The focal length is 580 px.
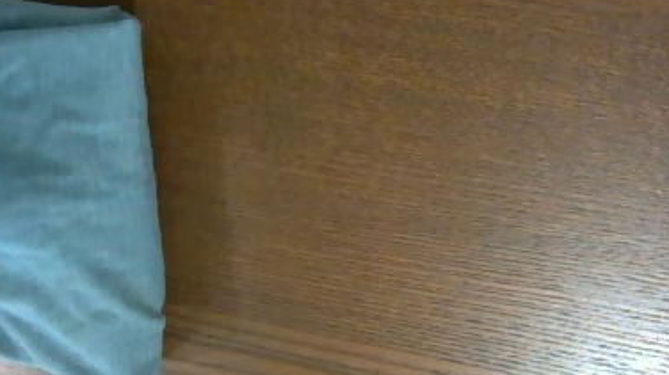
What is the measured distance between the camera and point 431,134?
19.6 centimetres

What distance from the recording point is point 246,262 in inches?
8.97

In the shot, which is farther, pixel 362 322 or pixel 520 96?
pixel 362 322

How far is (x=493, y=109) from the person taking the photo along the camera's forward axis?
189 mm

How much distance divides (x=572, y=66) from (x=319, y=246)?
0.356 feet

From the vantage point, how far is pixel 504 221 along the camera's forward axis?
7.91 inches

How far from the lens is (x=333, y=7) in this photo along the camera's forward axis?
0.190m

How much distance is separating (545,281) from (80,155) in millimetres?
170

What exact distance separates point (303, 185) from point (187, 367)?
102mm

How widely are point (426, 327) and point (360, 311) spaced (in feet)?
0.087

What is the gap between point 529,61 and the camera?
0.182 metres

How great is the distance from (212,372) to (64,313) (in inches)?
2.52

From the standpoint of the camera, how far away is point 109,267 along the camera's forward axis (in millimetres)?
217

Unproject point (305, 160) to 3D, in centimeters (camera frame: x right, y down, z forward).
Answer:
(-1.0, -0.9, 20.9)

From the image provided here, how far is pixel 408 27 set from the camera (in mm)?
187

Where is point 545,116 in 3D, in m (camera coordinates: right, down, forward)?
(0.070, -0.023, 0.187)

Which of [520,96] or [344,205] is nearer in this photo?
[520,96]

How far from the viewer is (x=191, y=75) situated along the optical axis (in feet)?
0.679

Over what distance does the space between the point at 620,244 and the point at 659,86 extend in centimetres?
5.5

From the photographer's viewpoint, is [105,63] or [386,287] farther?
[386,287]

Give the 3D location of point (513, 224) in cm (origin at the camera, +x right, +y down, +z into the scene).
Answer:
(6.4, 1.3, 20.1)
